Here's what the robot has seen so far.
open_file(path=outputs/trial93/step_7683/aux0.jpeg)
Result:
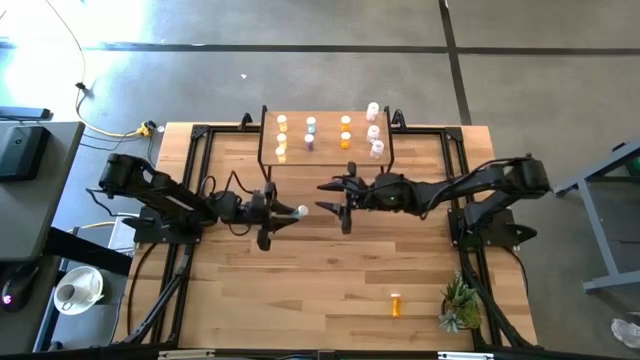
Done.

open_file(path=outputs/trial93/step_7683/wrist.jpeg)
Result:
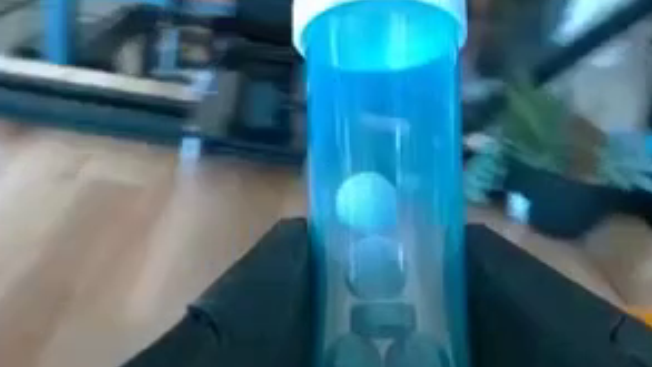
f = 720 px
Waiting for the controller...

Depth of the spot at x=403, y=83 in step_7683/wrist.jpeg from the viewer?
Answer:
0.10 m.
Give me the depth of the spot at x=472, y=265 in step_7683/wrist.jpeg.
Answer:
0.09 m.
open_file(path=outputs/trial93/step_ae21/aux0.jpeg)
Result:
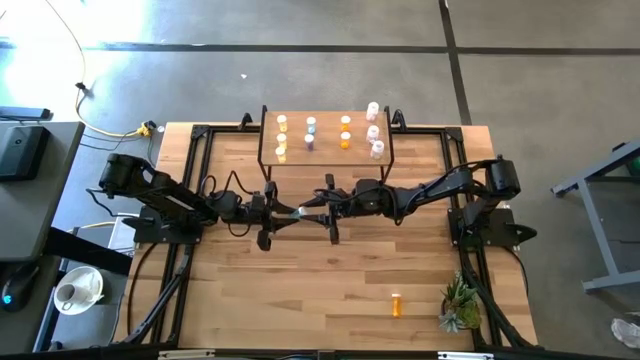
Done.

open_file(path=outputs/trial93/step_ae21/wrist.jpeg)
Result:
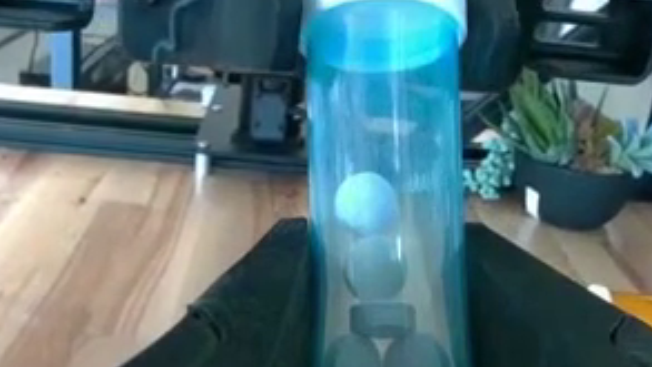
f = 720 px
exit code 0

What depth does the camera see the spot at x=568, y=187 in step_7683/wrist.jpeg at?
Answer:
0.56 m.
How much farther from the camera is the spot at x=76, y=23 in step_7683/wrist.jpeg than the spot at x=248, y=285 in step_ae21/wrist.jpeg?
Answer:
1.65 m.
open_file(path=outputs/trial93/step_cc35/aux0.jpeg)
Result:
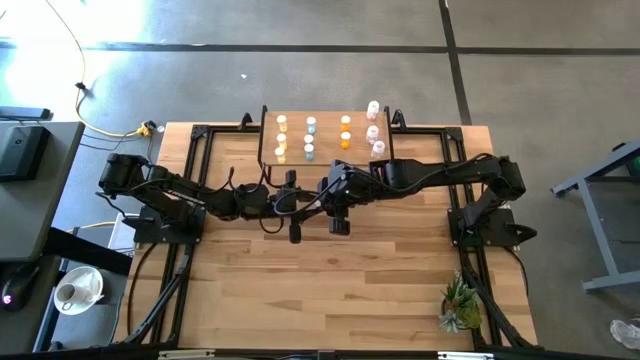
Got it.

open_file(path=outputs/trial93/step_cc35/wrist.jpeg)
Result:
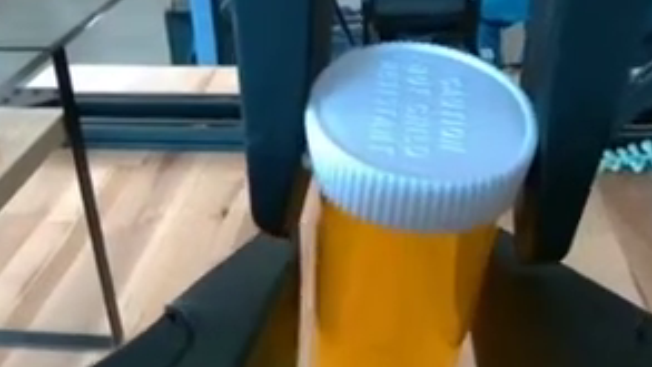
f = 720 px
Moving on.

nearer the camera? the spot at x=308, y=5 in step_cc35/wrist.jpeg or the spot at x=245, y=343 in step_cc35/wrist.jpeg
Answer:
The spot at x=245, y=343 in step_cc35/wrist.jpeg.
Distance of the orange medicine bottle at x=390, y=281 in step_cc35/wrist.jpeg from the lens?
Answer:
0.09 m.
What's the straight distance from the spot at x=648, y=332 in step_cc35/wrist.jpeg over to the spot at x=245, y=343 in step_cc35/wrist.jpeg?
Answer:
0.04 m.
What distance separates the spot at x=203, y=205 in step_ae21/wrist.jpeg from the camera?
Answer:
0.56 m.
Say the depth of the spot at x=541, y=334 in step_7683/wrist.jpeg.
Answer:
0.07 m.
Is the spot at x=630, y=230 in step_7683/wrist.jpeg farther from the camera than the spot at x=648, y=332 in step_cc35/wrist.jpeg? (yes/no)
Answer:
Yes.
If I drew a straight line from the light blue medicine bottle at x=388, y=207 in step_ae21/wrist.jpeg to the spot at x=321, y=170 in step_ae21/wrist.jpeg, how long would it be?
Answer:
0.01 m.
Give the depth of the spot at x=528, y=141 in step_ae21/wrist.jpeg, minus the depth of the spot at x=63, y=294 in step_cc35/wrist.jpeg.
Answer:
0.12 m.
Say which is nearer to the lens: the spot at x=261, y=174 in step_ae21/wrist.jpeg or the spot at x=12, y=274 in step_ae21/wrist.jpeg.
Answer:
The spot at x=12, y=274 in step_ae21/wrist.jpeg.
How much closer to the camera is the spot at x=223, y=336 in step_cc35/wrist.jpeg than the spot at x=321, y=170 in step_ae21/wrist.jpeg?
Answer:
0.03 m.
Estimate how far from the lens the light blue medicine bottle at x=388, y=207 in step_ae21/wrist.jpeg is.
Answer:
0.10 m.
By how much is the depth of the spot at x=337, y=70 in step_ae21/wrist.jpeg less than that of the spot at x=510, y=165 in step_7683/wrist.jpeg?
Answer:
0.49 m.
